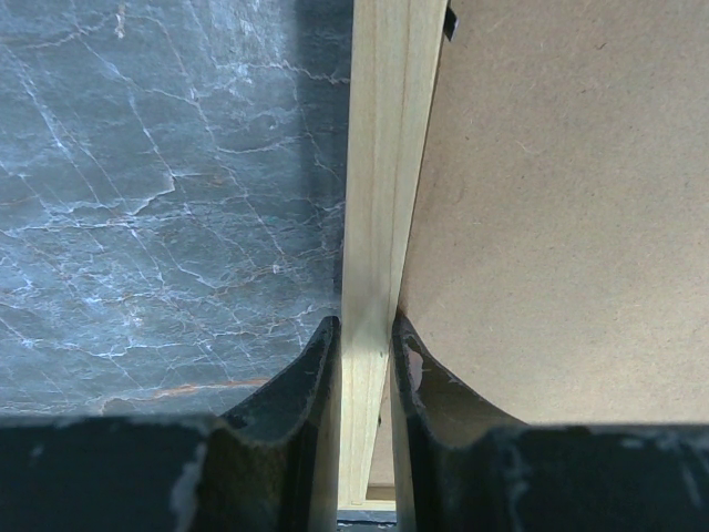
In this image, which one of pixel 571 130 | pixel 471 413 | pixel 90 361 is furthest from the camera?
pixel 90 361

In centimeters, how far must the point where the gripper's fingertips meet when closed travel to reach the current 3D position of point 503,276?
4.4

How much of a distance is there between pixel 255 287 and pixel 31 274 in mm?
67

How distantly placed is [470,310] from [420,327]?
0.02 m

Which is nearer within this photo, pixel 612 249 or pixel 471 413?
pixel 471 413

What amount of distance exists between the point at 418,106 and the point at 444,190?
0.082 feet

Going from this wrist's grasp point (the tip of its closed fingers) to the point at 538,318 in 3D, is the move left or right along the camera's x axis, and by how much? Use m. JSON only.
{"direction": "right", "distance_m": 0.053}

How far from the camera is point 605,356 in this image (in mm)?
158

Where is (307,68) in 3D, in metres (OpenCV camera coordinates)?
(-0.010, -0.041, 0.100)

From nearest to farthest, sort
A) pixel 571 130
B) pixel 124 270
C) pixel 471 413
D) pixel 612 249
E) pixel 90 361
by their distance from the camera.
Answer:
1. pixel 471 413
2. pixel 571 130
3. pixel 612 249
4. pixel 124 270
5. pixel 90 361

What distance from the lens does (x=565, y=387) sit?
0.566ft

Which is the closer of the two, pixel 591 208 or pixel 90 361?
pixel 591 208

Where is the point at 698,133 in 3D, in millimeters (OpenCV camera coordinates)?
(74, -29, 100)

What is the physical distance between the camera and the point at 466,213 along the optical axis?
118 mm

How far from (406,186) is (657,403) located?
5.70 inches

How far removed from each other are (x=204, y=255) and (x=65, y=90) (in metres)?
0.05

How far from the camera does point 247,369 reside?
0.18 m

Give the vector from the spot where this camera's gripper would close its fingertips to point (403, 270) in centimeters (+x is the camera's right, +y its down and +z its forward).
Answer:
(1.0, -1.8, -1.6)

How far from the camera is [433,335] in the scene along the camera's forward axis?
0.15 meters

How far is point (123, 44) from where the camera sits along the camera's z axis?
9.8cm

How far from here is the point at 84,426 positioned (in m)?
0.04

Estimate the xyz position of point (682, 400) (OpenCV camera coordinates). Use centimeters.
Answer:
(12.5, 5.1, 17.6)

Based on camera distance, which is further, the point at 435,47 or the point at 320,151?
the point at 320,151

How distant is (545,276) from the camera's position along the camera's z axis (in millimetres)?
132

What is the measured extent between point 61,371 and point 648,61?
21.0 cm

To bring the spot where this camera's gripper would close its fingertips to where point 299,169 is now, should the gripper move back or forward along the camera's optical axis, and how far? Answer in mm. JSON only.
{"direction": "back", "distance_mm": 32}

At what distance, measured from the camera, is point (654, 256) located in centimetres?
12.5
